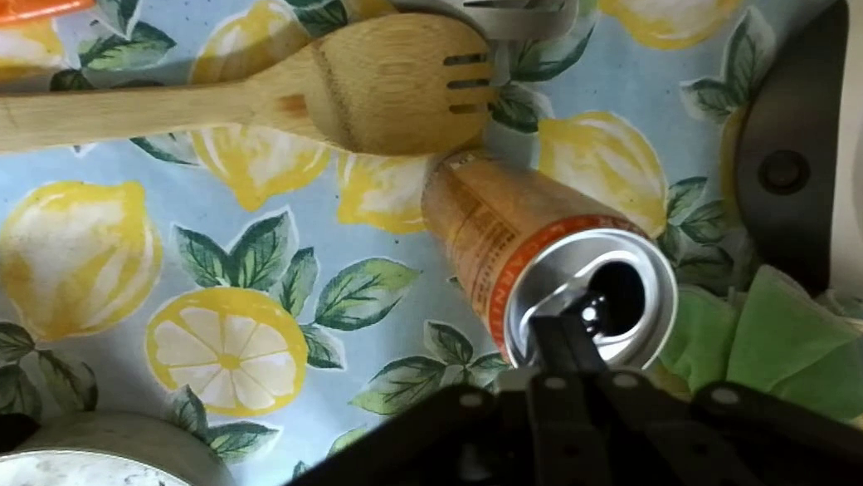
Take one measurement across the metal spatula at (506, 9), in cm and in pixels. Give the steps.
True size ≈ 8.0 cm
Edges: (399, 9), (576, 9)
Size in the image = 576 - 399 = 177 px
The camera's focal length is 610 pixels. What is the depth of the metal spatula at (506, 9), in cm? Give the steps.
Distance = focal length × true size / size in the image = 610 × 8.0 / 177 = 27.6 cm
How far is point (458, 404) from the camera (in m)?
0.118
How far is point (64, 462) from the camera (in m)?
0.316
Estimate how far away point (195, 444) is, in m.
0.322
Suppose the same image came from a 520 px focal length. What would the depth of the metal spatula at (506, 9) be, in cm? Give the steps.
Distance = focal length × true size / size in the image = 520 × 8.0 / 177 = 23.5 cm
